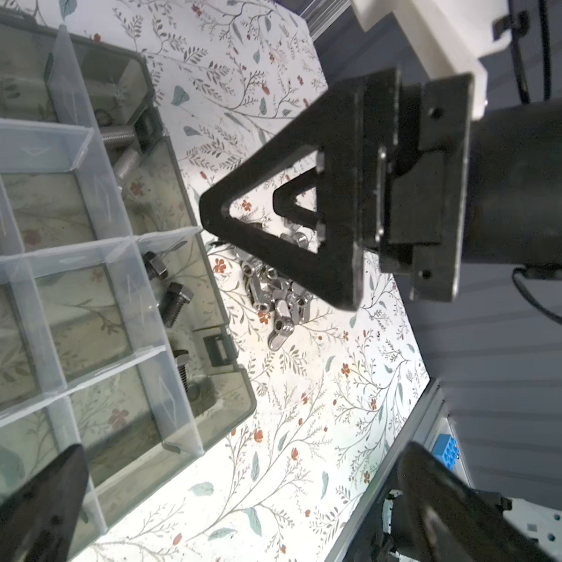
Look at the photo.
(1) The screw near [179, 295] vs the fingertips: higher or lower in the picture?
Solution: higher
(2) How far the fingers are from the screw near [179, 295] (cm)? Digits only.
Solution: 18.7
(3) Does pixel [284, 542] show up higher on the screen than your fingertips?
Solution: no
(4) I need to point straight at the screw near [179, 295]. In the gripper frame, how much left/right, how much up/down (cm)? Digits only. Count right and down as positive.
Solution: -5.2, 4.3
